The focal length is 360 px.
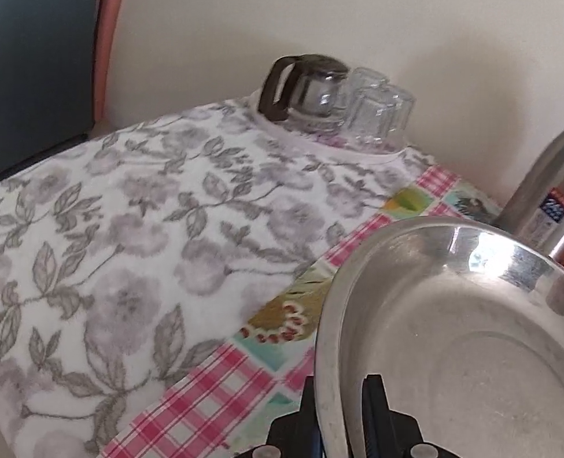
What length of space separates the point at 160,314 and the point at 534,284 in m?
0.262

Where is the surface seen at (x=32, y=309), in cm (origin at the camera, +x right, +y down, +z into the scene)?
(-20.2, 5.0, 22.7)

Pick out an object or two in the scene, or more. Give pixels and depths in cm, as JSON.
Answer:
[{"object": "floral cloth", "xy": [109, 257], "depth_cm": 28.3}, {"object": "round steel plate", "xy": [485, 361], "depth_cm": 15.3}]

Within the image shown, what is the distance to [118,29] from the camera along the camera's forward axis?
1.092 meters

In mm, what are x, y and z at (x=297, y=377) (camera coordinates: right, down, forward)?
(9, 102, 232)

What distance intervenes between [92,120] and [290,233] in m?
1.233

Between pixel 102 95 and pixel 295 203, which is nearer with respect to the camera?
pixel 295 203

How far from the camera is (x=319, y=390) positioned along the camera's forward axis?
0.098 metres

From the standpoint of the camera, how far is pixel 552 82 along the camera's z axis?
0.434m

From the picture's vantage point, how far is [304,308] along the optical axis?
11.06 inches

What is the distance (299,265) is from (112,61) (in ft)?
4.302

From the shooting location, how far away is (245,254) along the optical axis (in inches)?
12.44

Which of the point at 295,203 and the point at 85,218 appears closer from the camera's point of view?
the point at 85,218

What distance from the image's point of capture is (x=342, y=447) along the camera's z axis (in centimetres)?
8.1

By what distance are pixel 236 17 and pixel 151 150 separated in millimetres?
566

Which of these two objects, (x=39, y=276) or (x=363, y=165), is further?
(x=363, y=165)

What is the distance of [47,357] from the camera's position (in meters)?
0.202

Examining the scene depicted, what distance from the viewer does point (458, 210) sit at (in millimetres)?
476
